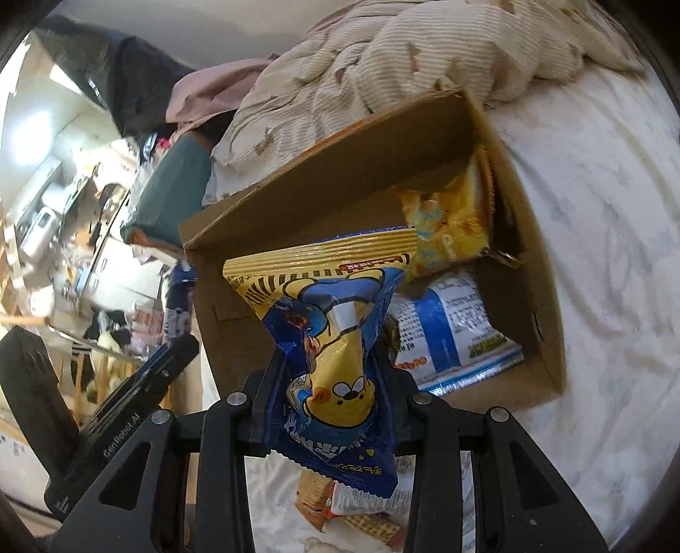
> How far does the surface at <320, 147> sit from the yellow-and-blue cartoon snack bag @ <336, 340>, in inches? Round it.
5 inches
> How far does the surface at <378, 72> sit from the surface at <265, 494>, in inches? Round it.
23 inches
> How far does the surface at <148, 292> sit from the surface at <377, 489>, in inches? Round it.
110 inches
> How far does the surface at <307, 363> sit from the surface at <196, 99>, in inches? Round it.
39 inches
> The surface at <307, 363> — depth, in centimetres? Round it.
9 centimetres
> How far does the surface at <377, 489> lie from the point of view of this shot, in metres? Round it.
0.09 metres
